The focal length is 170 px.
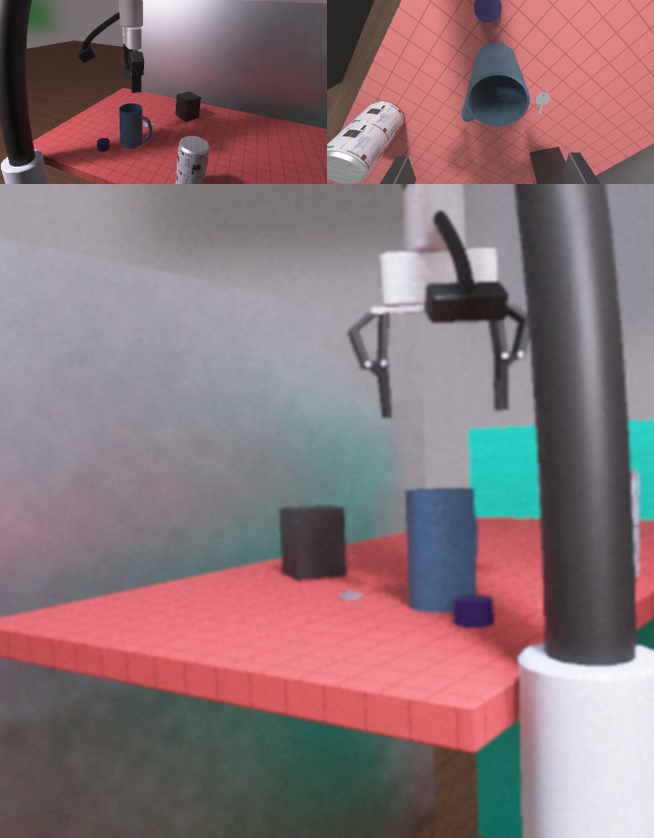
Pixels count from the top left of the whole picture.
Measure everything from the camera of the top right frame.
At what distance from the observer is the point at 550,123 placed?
0.340 metres

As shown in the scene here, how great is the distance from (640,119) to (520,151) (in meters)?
0.245

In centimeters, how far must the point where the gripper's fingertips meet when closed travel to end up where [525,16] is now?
20.8

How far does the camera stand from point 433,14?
0.241 metres

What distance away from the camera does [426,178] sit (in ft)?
1.421

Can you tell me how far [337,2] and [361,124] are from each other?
2.244ft

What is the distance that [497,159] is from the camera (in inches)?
15.56

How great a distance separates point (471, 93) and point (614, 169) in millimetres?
554

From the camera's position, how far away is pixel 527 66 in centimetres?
28.0

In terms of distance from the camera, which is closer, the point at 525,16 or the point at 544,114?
the point at 525,16

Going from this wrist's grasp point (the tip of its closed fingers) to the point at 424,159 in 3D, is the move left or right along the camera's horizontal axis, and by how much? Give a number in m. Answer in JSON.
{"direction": "left", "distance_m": 0.152}

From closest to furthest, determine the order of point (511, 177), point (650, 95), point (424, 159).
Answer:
point (650, 95) → point (424, 159) → point (511, 177)

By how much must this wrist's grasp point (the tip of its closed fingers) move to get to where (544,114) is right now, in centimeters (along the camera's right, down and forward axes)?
(10.4, -0.8, 21.2)

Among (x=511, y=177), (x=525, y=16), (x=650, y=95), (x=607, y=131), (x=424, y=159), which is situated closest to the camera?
(x=525, y=16)

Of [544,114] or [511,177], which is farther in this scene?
[511,177]

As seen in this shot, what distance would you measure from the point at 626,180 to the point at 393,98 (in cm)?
62.4

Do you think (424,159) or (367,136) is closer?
(367,136)

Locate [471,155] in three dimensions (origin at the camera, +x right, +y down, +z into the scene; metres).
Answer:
(-0.043, 0.145, 0.389)

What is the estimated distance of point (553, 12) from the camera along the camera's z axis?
23.9 cm

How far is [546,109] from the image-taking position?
32.3 cm

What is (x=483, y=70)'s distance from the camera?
17.4 centimetres

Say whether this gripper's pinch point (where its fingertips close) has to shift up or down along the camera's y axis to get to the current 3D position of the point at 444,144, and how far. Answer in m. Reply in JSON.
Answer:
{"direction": "down", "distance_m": 0.064}

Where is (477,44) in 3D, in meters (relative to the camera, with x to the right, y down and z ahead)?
(-0.020, -0.073, 0.262)

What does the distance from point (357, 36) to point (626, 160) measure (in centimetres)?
129.9

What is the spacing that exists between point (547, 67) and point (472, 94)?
0.144 metres

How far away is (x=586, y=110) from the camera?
324 millimetres

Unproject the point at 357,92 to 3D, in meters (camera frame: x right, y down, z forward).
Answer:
(-0.882, 0.002, 1.131)
